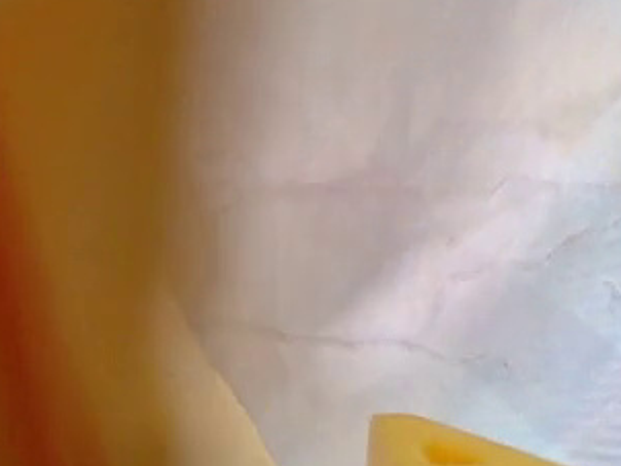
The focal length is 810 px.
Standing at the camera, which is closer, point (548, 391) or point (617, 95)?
point (617, 95)

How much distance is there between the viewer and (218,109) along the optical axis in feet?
0.230

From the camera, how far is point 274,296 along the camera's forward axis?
0.093m

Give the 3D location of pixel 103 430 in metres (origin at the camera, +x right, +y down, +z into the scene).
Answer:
(-0.020, 0.019, 0.078)

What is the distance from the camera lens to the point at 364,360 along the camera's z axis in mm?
120

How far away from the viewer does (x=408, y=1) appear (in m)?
0.079

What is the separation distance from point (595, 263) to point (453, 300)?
2.01 inches

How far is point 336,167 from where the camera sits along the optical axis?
0.087 m

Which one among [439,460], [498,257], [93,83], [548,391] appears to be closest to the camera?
[93,83]

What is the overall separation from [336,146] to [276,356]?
0.030m

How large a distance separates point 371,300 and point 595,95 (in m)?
0.047

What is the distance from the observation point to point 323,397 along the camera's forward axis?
0.385 ft

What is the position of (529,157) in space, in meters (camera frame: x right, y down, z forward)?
(0.031, -0.011, 0.118)

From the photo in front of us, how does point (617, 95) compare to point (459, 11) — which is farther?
point (617, 95)

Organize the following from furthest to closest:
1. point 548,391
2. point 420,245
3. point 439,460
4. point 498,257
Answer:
point 548,391 > point 498,257 > point 420,245 > point 439,460

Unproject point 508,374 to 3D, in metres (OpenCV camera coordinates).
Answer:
(0.040, 0.028, 0.169)

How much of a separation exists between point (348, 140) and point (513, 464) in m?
0.035

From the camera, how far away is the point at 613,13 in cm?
11.0

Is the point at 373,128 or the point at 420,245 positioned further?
the point at 420,245

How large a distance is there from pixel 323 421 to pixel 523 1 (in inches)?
2.60

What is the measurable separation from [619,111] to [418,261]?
0.046 metres

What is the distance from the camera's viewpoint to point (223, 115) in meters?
0.071

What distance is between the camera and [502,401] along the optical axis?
0.177 m
